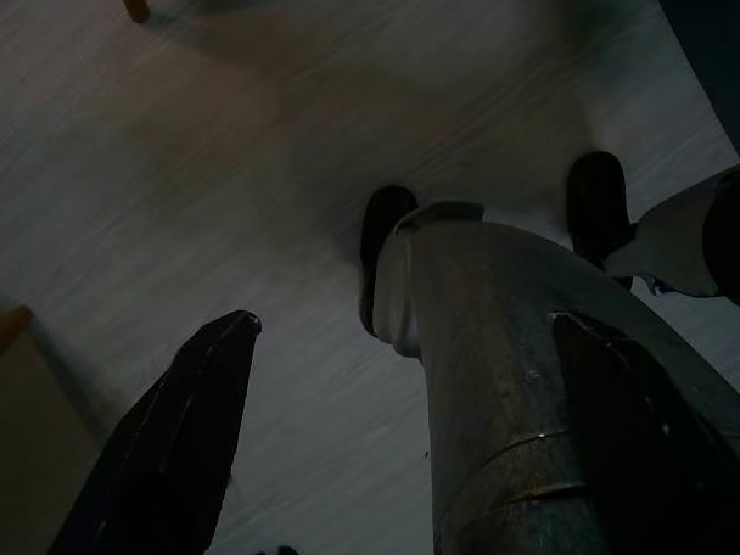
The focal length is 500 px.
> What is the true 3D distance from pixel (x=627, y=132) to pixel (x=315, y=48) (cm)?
My estimate is 38.4 cm.
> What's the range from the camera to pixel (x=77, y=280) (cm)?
That's 59.8 cm.
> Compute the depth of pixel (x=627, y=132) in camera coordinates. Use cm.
Its depth is about 59.2 cm.
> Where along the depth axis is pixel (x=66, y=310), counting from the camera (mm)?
Looks like 607 mm.
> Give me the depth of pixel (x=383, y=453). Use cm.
68.4 cm.
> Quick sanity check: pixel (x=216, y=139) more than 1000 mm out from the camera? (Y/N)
N
